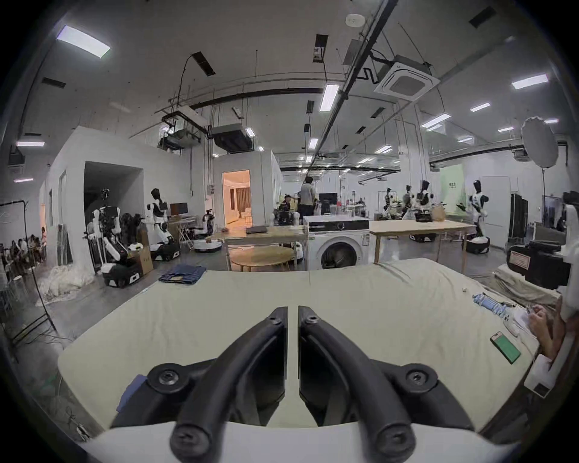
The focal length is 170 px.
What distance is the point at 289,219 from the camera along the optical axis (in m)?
2.92

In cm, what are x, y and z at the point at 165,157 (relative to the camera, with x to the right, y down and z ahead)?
(-401.8, -240.6, 427.8)

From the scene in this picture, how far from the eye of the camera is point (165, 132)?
4131 millimetres

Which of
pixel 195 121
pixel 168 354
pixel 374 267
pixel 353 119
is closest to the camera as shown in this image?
pixel 168 354

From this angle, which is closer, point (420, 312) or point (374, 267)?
point (420, 312)

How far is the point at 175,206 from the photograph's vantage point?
4515 mm

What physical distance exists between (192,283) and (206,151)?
20.270ft

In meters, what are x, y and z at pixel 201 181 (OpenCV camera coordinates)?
(-3.171, -1.810, 5.511)

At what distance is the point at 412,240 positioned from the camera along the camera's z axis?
381.1 cm

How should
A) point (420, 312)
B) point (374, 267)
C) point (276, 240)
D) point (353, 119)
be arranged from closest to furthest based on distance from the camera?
1. point (420, 312)
2. point (374, 267)
3. point (276, 240)
4. point (353, 119)

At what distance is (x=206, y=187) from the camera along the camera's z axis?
5695mm

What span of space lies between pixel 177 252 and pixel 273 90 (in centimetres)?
428.3

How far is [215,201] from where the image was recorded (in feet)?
20.55

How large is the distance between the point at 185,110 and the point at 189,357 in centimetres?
454.8

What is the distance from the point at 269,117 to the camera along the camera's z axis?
22.711ft

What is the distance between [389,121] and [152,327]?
29.860 feet

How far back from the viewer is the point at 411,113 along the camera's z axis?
15.560ft

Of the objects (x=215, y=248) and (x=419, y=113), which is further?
(x=419, y=113)

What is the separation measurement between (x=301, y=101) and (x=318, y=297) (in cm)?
742.1

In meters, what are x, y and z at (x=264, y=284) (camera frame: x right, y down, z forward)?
(-0.144, 0.299, 0.953)

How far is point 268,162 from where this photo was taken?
6182 mm

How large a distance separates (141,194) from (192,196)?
2.11 meters

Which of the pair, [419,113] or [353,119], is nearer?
[419,113]
